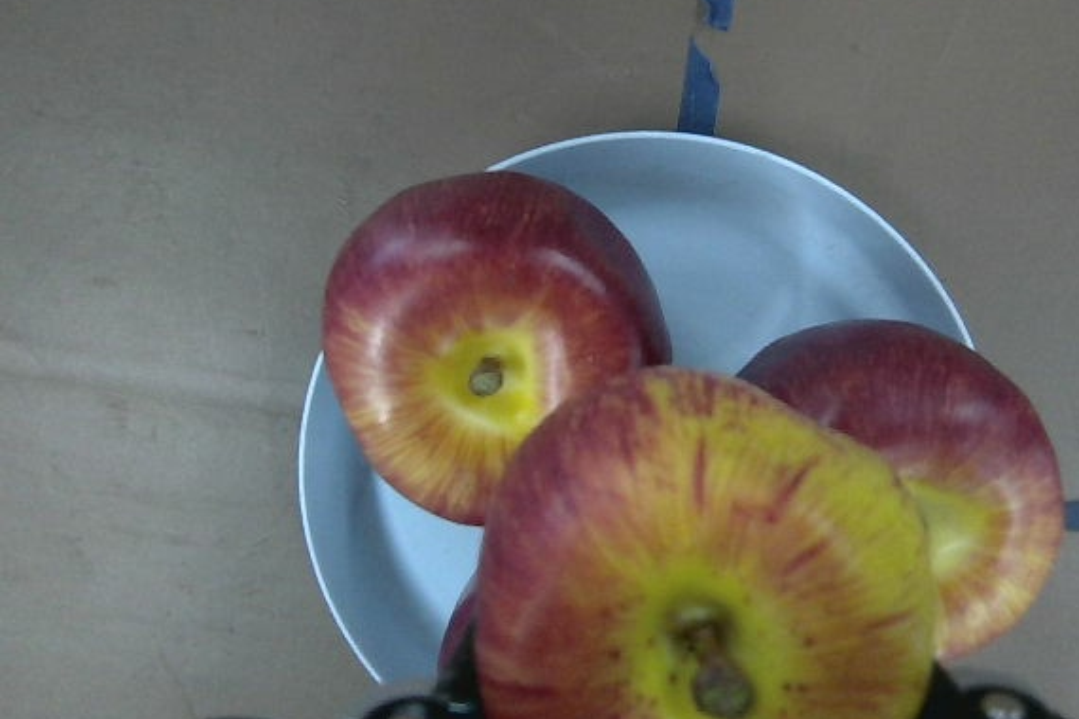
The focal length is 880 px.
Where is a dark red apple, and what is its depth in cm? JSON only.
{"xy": [485, 296], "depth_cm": 17.5}
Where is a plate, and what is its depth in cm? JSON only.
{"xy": [754, 246], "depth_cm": 23.6}
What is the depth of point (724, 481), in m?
0.11
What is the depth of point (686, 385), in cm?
12.1
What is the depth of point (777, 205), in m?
0.23
